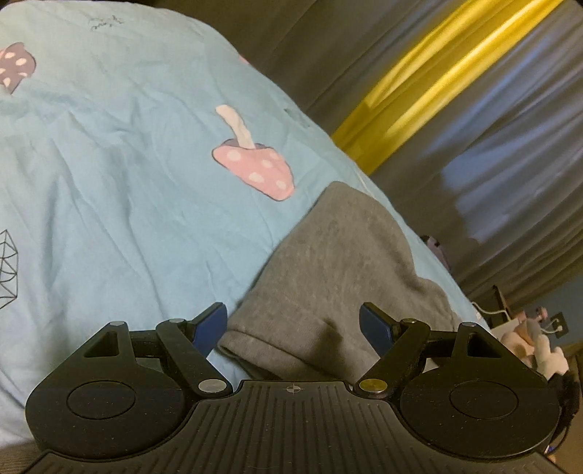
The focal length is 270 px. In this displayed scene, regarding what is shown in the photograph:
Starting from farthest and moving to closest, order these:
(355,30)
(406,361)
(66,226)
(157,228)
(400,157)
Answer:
(400,157) → (355,30) → (157,228) → (66,226) → (406,361)

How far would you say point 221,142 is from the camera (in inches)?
10.56

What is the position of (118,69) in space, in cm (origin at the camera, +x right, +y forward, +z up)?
(-20.2, 22.2, 20.2)

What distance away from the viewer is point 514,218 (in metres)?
1.096

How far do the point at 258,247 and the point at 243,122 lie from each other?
7.12 inches

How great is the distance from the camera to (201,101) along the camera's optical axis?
28.2 cm

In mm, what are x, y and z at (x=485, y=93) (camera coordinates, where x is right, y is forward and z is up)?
(822, 806, 632)

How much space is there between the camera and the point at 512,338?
672 millimetres

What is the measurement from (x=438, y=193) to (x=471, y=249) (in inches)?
16.28

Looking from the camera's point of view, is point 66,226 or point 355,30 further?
point 355,30

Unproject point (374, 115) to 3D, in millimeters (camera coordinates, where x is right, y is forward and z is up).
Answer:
(350, 1037, 538)

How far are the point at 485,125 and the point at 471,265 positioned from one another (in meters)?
0.788

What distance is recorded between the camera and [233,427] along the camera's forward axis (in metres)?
0.047

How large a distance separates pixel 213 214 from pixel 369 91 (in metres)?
1.080

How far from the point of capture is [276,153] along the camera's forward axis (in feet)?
1.075

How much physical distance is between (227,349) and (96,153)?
0.173 meters

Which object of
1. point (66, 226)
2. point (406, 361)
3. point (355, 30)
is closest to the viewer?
point (406, 361)

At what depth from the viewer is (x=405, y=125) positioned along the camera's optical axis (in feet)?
3.345

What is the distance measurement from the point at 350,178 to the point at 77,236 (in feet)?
1.335

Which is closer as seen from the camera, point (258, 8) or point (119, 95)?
point (119, 95)

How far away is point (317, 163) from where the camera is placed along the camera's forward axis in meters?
0.383

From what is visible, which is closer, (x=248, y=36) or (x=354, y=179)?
(x=354, y=179)

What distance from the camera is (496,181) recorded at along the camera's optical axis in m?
1.032
